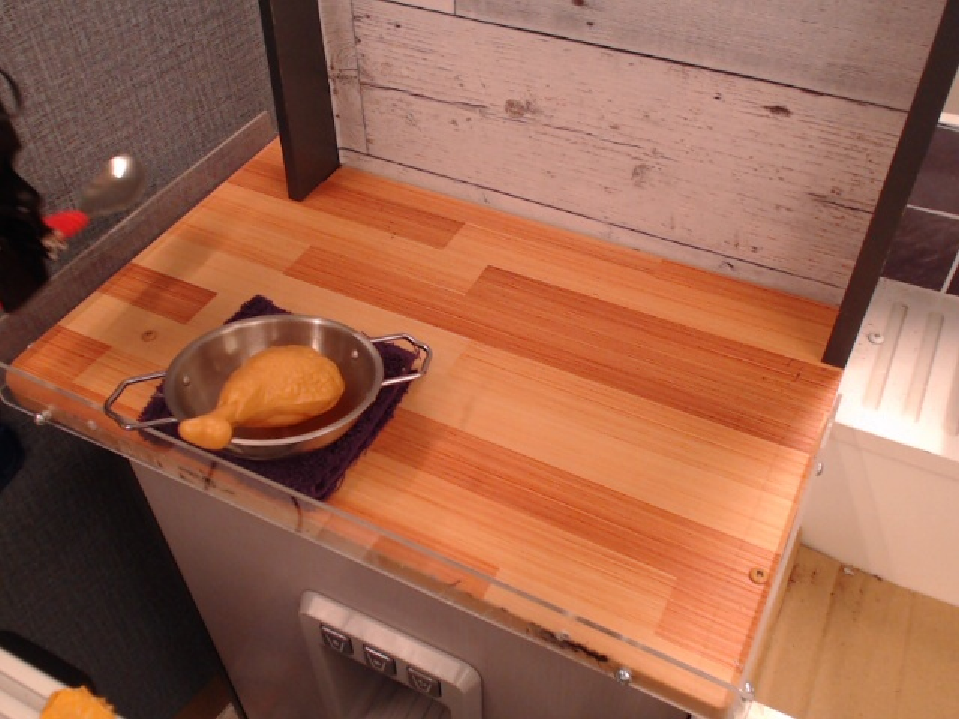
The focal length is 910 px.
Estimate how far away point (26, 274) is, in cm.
43.2
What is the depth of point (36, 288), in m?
0.441
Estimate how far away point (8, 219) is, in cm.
40.3
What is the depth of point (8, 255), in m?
0.408
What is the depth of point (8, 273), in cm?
41.2
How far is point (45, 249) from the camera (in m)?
0.399
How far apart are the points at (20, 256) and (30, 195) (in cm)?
5.1
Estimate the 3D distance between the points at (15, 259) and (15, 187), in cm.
4.6
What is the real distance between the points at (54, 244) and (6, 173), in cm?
3.6
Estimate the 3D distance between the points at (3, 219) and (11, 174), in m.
0.020
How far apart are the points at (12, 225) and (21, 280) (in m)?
0.037
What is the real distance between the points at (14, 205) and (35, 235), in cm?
1.8
